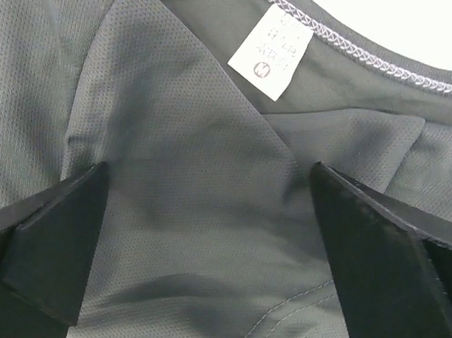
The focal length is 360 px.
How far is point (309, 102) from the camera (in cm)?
14.9
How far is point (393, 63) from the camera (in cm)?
14.6
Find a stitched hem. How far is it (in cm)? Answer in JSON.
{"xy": [344, 45], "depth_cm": 14.5}
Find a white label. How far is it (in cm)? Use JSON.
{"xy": [268, 59], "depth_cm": 14.6}
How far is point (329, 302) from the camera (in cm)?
15.5
